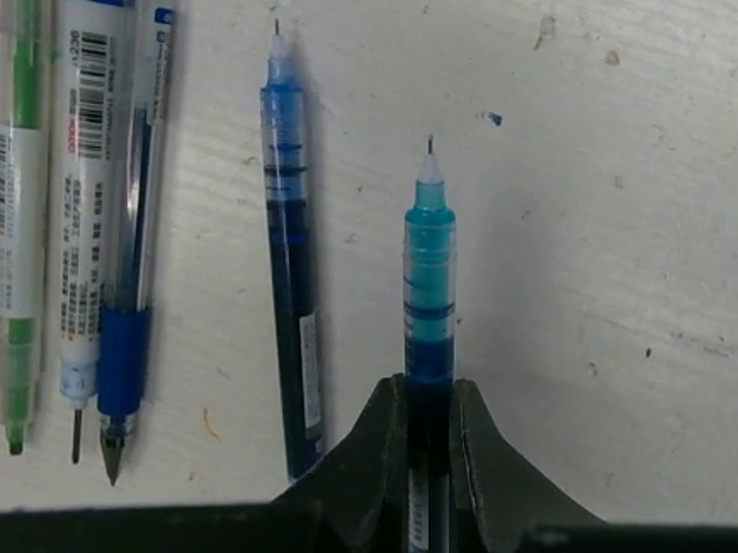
Where along the depth axis is the point at <257, 477>, counting from the camera? (Unit: centimeters)

About 18.6 cm

i need the depth for the point at <686, 17>
(Unit: centimeters)

About 13.1 cm

What is the depth value of the point at <43, 448>? (Unit: centimeters)

About 19.7 cm

How far is the point at <699, 191> to the point at <257, 477>? (Unit: centimeters)

About 13.4 cm

Need depth of the point at <427, 29> from the camera. (Unit: centimeters)

About 14.2 cm

the point at <699, 191> or the point at <21, 378> nearer to camera

The point at <699, 191>

